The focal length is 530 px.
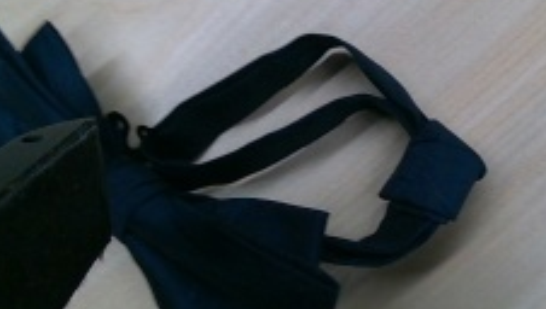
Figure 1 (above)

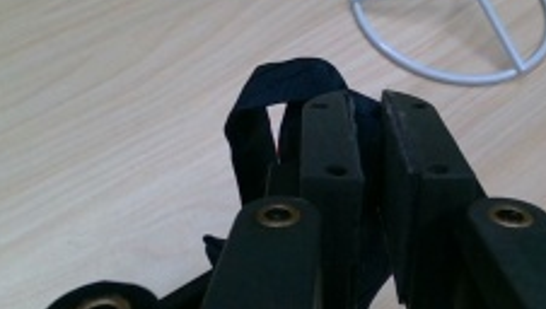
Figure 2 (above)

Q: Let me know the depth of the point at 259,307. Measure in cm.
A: 5.9 cm
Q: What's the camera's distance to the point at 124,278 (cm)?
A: 25.5 cm
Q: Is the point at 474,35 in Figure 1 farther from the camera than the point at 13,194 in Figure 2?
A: no
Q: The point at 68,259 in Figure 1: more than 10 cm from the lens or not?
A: no
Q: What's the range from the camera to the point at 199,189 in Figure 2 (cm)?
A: 27.7 cm
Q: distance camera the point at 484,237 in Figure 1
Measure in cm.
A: 13.2 cm
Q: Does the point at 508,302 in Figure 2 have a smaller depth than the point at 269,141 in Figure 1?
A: yes
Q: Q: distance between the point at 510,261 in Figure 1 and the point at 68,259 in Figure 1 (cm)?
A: 10.3 cm
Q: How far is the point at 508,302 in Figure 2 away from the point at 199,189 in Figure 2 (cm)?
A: 22.6 cm
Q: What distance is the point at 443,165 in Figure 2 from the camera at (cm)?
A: 8.2 cm
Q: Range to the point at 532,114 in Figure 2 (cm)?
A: 29.6 cm
